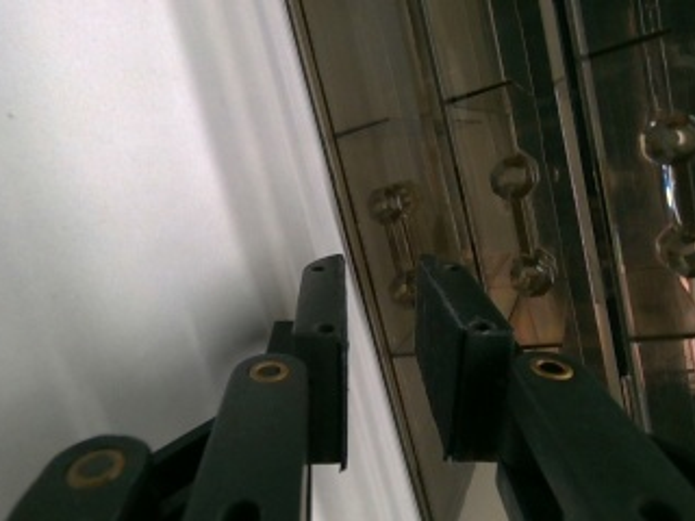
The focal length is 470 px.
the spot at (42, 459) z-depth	65 mm
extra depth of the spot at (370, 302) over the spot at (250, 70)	32 mm
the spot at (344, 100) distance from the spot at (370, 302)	62 mm
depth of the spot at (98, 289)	76 mm
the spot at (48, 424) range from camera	66 mm
